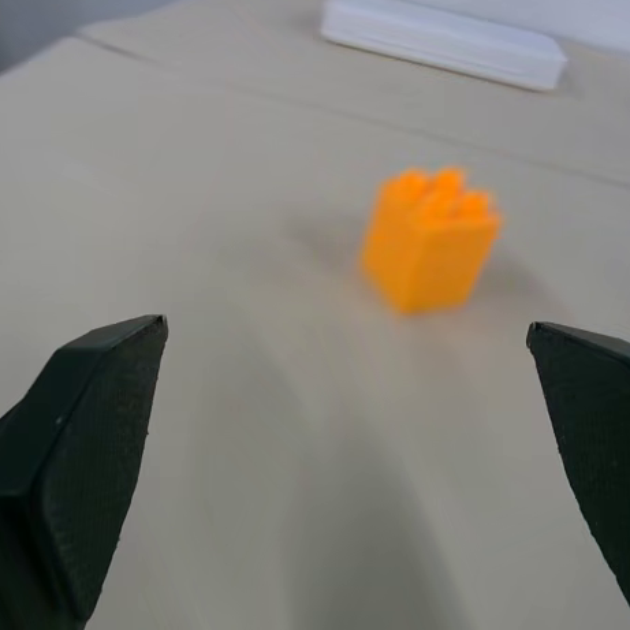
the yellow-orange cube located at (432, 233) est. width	1.7 inches.
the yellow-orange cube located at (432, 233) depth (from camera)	6.8 inches.
